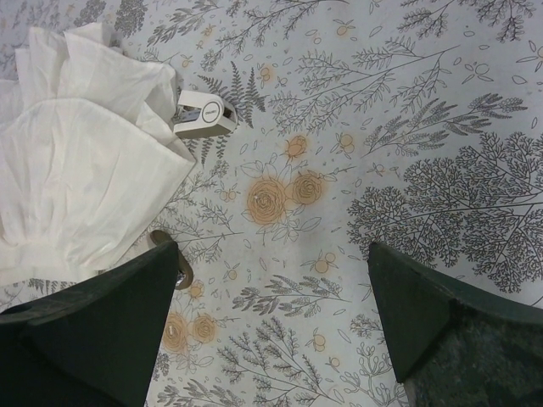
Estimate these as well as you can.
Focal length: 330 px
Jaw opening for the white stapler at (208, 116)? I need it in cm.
Roughly 4.1cm.

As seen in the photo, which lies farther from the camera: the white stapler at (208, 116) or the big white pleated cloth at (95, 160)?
The big white pleated cloth is more distant.

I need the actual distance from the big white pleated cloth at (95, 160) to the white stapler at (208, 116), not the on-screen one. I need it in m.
That's roughly 0.147m.

